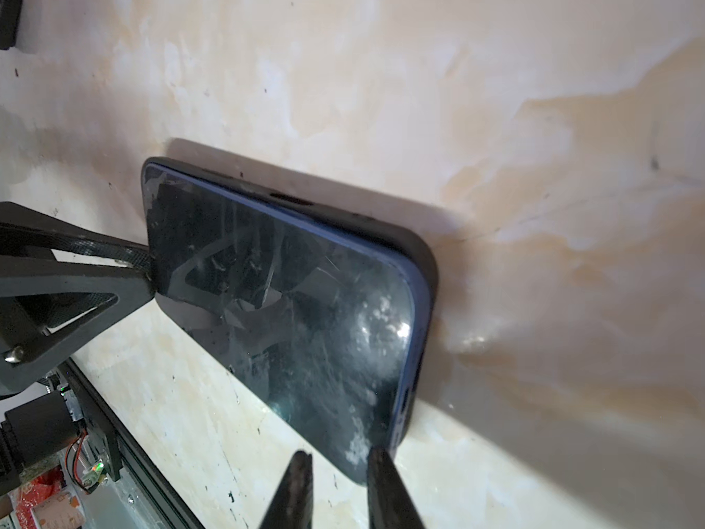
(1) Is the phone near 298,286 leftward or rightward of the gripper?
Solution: left
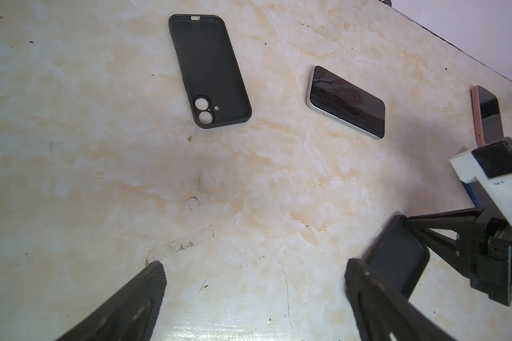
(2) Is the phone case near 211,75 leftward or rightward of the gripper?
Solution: left
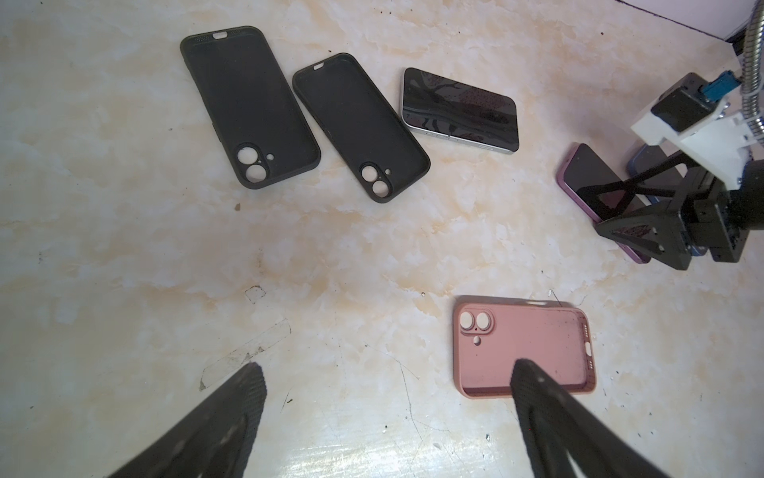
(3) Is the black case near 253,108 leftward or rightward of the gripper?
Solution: left
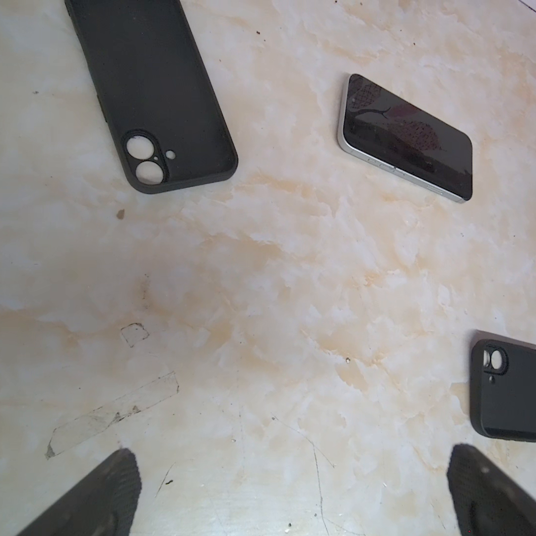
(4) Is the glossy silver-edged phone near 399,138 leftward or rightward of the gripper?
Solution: right
